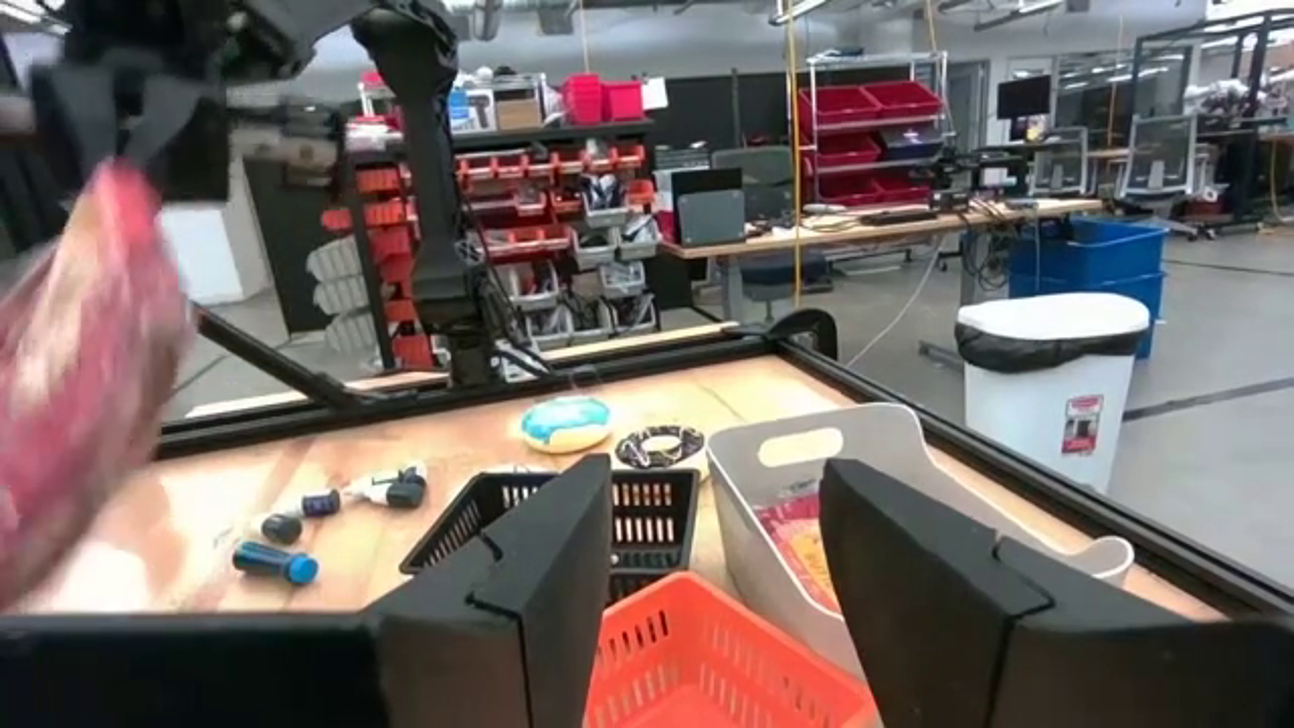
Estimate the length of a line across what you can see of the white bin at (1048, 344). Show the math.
Physical size ≈ 43.9 cm
Edges: (960, 355), (1125, 397)
Apparent size = √((1125 − 960)² + (397 − 355)²) = 170 px
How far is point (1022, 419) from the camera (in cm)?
164.8
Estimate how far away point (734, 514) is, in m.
0.339
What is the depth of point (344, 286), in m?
2.536
